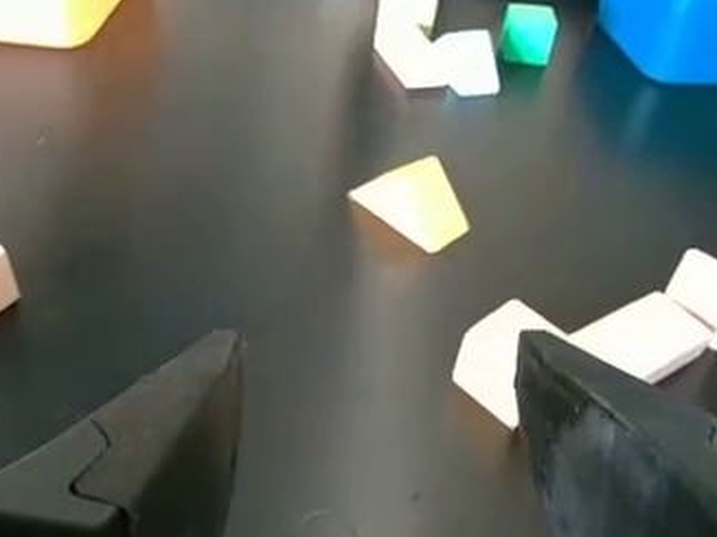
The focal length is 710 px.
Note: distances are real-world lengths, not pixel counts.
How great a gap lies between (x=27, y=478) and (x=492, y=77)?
17.15 inches

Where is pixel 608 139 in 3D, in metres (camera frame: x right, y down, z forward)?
(0.149, -0.078, 0.430)

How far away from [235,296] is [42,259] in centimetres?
9.1

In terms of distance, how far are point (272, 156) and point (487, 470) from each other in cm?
20.7

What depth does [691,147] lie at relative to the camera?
431mm

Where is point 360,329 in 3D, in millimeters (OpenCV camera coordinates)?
(1, 26, 305)

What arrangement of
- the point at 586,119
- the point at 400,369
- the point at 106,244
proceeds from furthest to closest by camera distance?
the point at 586,119 > the point at 106,244 > the point at 400,369

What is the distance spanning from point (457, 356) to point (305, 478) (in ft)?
0.276

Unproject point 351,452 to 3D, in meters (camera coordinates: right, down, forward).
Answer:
(-0.003, 0.067, 0.261)

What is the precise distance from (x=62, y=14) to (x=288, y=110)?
16.2cm

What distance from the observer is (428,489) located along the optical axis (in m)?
0.254

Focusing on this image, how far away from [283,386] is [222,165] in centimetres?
14.9

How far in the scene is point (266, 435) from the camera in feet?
0.862

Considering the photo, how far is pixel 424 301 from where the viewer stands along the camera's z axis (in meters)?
0.320

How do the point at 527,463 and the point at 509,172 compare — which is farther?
the point at 509,172

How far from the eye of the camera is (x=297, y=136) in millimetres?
404

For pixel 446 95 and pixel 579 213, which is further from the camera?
pixel 446 95

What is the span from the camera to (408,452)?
26.3cm

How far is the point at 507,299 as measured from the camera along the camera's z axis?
12.82 inches

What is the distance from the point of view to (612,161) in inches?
16.31

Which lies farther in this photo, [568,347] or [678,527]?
[568,347]

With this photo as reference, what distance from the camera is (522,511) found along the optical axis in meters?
0.251

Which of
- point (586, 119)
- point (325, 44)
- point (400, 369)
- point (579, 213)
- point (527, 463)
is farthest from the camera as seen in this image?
point (325, 44)
